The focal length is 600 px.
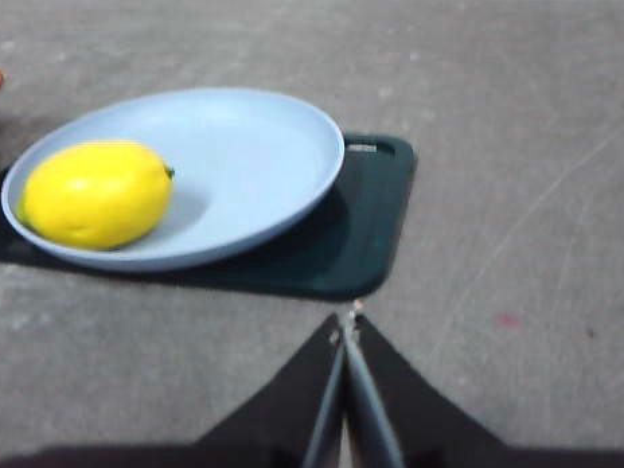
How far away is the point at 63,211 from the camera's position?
1.018 ft

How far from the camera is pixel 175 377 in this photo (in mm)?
278

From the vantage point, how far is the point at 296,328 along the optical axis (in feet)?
0.971

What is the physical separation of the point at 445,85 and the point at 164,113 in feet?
0.750

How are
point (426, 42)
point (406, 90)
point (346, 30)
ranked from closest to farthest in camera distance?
point (406, 90)
point (426, 42)
point (346, 30)

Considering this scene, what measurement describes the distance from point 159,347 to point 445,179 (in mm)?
205

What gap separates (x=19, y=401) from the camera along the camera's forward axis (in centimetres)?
27.4

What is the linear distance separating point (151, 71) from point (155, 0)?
0.228m

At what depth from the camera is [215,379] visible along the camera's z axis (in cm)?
27.5

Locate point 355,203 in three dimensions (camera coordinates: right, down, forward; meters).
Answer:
(0.027, -0.018, 0.367)

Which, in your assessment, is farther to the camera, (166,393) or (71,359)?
(71,359)

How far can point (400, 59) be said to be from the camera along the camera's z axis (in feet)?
1.804

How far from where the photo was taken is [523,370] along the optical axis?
0.265 m

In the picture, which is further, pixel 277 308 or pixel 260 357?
pixel 277 308

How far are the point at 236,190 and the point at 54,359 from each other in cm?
14.1

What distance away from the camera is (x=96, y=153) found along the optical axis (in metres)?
0.321

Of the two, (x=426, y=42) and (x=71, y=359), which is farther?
(x=426, y=42)

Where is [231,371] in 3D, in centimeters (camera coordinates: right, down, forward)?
(-3.6, 6.2, 27.8)

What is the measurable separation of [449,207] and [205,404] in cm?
18.5

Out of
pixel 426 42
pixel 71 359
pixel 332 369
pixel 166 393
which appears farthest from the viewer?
pixel 426 42

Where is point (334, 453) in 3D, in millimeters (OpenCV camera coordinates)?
(4, 39, 109)

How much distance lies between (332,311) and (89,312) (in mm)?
123

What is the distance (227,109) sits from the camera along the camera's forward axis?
0.436 metres
